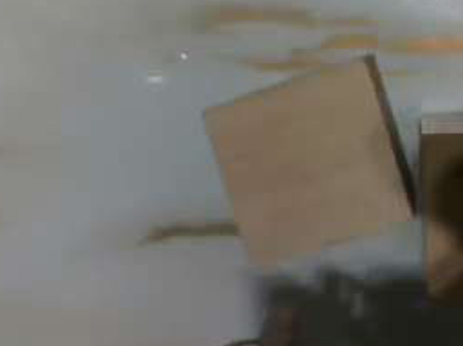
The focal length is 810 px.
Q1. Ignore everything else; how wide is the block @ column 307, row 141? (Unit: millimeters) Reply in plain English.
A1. Maybe 51 mm.

